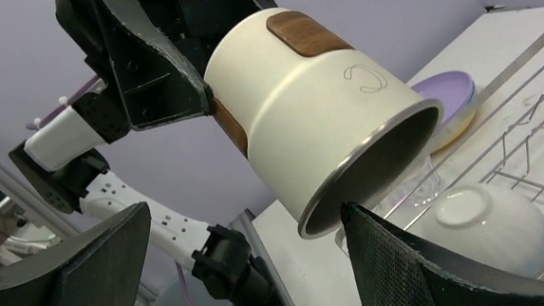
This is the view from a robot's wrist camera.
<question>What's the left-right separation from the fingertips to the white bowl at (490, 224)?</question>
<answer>231 millimeters to the right, roughly.</answer>
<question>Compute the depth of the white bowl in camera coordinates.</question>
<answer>Roughly 349 millimeters.</answer>
